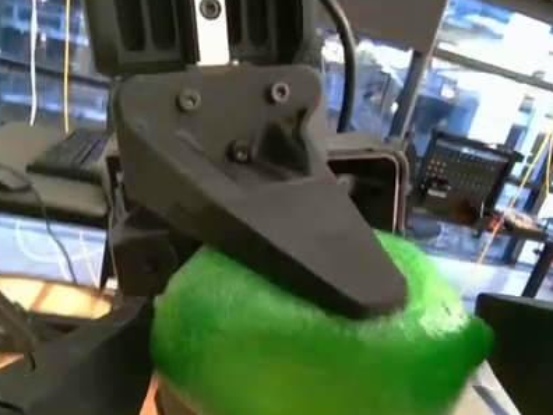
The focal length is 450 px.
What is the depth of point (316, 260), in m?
0.089
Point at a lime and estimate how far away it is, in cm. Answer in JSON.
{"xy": [310, 348], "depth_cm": 8.3}
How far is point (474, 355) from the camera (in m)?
0.089
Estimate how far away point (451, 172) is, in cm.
222.1
